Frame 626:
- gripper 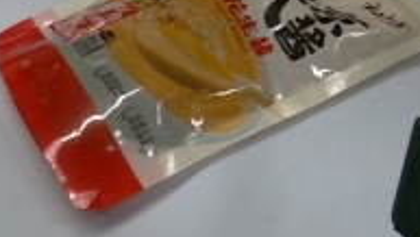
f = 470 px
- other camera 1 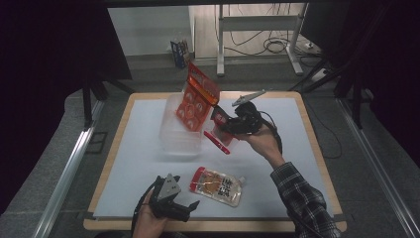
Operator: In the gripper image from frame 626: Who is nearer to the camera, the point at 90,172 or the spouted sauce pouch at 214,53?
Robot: point at 90,172
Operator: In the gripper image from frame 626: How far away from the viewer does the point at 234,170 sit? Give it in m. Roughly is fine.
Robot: 0.16
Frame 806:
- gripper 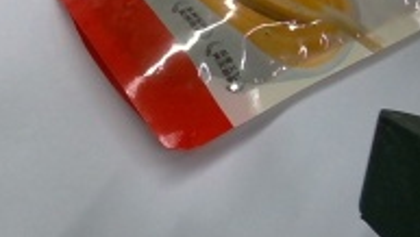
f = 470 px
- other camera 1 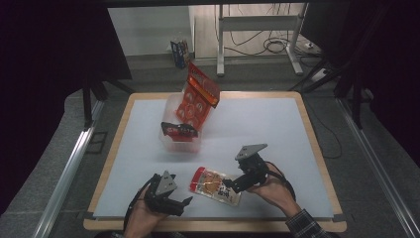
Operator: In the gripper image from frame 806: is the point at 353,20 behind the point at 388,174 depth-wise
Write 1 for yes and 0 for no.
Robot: 1
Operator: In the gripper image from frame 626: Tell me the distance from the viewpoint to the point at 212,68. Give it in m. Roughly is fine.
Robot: 0.17
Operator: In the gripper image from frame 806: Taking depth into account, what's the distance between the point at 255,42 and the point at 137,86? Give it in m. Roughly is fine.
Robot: 0.04
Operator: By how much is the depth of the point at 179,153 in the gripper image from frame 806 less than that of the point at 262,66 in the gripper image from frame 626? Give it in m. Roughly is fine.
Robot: 0.03
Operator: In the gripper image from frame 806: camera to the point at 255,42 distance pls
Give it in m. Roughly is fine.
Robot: 0.15
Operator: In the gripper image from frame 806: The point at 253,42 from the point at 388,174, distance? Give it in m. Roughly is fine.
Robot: 0.07
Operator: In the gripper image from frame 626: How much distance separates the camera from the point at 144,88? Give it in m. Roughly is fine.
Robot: 0.16
